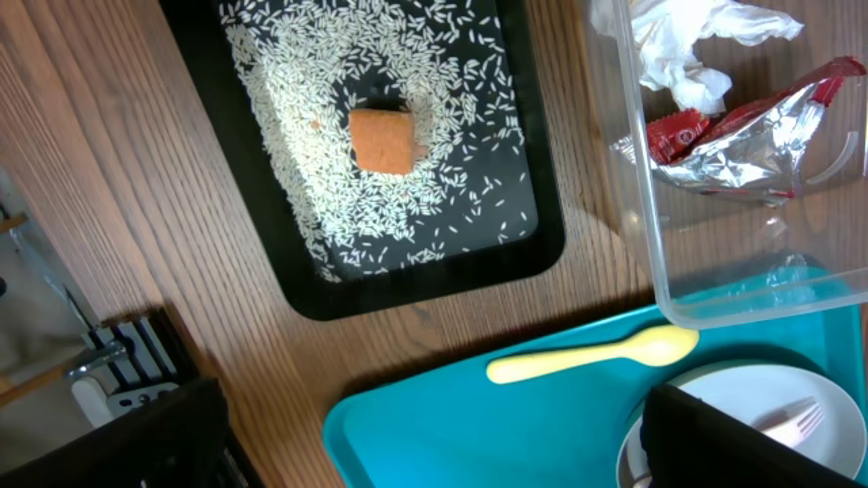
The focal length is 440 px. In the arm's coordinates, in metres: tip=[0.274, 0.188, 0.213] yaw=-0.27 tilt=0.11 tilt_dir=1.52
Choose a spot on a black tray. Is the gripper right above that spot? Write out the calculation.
Black tray: at (323, 300)
Where the gripper would land: (442, 186)
Gap right in the picture ≈ -0.083 m
Gap up in the picture ≈ -0.081 m
Picture right, in the arm's axes = (cos(yaw), sin(yaw)) = (cos(-0.27), sin(-0.27)) = (0.964, -0.267)
Picture up, in the arm's axes = (-sin(yaw), cos(yaw)) = (0.267, 0.964)
Move = gap right × picture right + gap up × picture up = -0.083 × (0.964, -0.267) + (-0.081) × (0.267, 0.964) = (-0.102, -0.056) m
New position = tip + move = (0.274, 0.188) + (-0.102, -0.056) = (0.172, 0.132) m
Length of the move = √((-0.102)² + (-0.056)²) = 0.116 m
Lined up (within 0.02 m)? 0.116 ≥ 0.02, so no
